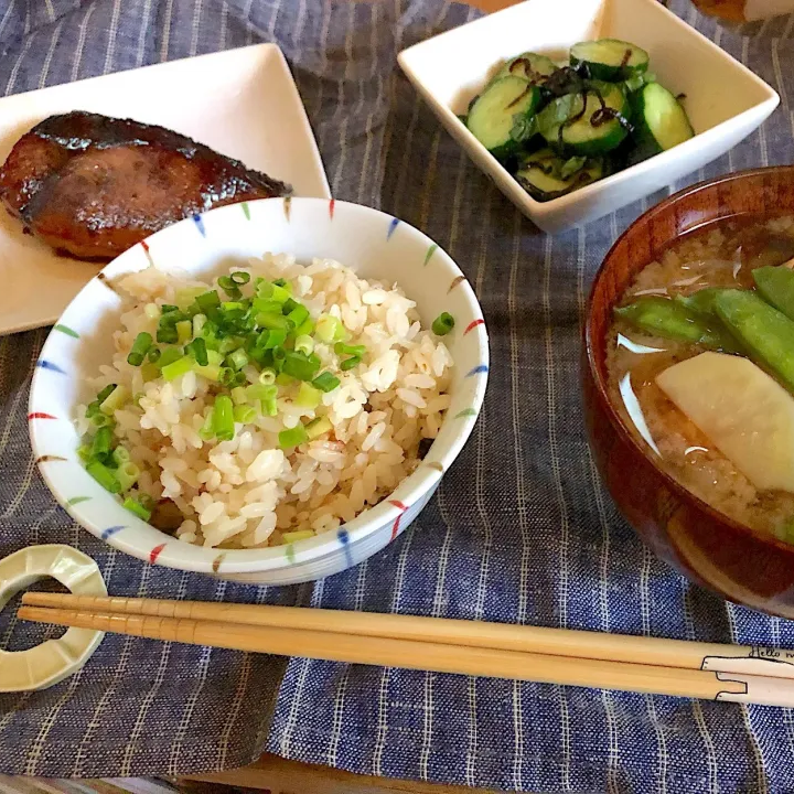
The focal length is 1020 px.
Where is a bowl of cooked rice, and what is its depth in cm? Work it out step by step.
Position in the image: (261, 390)
Edges: (36, 460), (480, 321)
Size in the image = √((480 - 36)² + (460 - 321)²) = 465 px
True size ≈ 11.6 cm
Distance = focal length · true size / size in the image = 1020 · 11.6 / 465 = 25.4 cm
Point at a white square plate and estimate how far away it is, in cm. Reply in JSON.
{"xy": [145, 94], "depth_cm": 38.5}
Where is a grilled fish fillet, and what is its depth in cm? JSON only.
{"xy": [117, 182], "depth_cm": 34.0}
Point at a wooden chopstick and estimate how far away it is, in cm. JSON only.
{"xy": [495, 665], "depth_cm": 24.0}
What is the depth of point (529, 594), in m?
0.261
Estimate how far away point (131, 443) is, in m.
0.255
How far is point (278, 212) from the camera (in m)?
0.287
